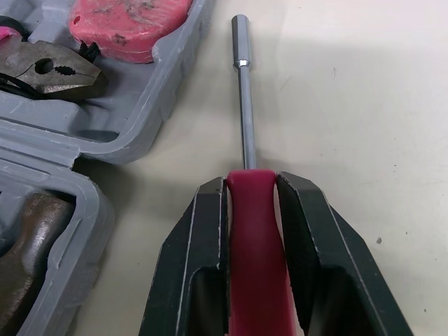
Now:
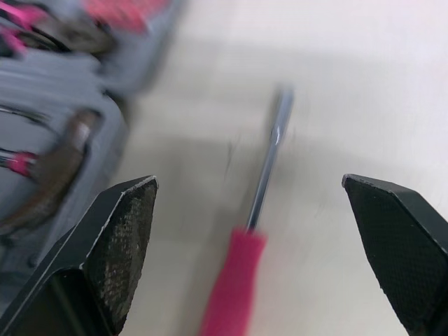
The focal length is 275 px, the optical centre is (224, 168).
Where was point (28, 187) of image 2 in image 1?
out of view
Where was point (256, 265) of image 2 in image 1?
out of view
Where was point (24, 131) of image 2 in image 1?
out of view
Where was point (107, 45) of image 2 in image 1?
[95, 85]
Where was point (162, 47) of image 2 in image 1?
[175, 86]
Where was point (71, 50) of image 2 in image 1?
[43, 93]
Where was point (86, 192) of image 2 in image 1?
out of view
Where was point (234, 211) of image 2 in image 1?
out of view
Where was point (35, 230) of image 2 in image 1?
out of view
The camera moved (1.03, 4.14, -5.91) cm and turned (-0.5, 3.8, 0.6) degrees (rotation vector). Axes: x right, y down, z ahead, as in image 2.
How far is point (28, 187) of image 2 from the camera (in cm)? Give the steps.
In image 1: out of view, so can't triangulate
Depth ≈ 14.0 cm
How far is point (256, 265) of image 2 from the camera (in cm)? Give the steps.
In image 1: out of view, so can't triangulate
Depth ≈ 12.9 cm
